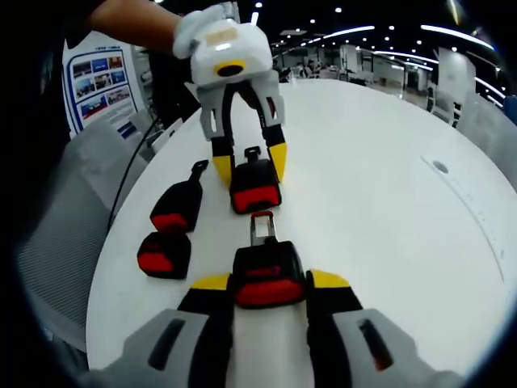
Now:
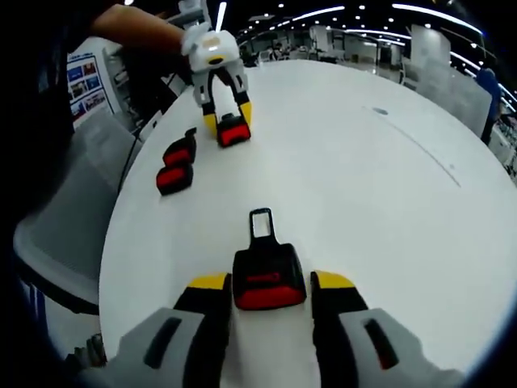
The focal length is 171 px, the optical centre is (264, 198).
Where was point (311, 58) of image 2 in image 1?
[341, 79]
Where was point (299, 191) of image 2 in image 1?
hidden
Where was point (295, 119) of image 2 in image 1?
[344, 173]
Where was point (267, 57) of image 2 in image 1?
[298, 74]
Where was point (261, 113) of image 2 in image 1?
[296, 153]
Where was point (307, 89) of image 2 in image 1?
[351, 120]
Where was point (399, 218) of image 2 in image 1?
out of view
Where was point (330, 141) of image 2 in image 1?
[394, 227]
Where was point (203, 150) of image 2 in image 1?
[210, 208]
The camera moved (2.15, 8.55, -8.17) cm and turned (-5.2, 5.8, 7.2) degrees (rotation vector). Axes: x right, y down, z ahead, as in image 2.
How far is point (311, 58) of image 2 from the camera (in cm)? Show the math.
Same point in image 1: (341, 79)
Lens distortion: too large to triangulate
Depth by eye ~ 379.2 cm
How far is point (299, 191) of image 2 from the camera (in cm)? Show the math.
Same point in image 1: hidden, so can't triangulate
Depth by eye ~ 18.1 cm
